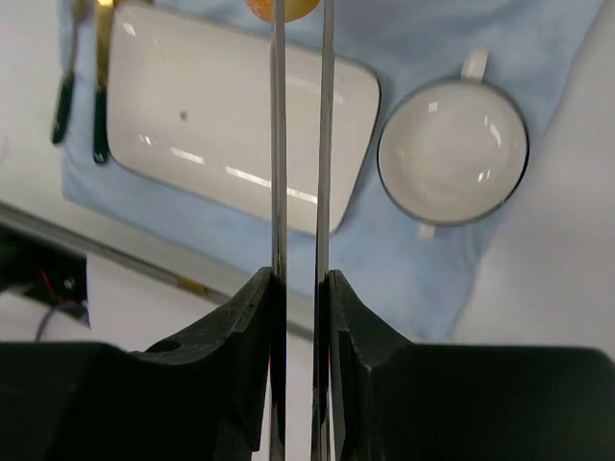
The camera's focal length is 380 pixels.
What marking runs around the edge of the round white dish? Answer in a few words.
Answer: A thin dark line
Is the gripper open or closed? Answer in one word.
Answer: Open
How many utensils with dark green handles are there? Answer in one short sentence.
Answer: There are two utensils with dark green handles.
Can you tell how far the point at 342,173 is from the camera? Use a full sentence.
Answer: In this image, the depth of the point at 342,173 is roughly 329 mm.
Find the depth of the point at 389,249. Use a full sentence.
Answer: The distance from the camera to the point at 389,249 comes out to 357 mm.
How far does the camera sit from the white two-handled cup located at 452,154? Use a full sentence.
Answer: Measured from the camera, the white two-handled cup located at 452,154 is 305 mm away.
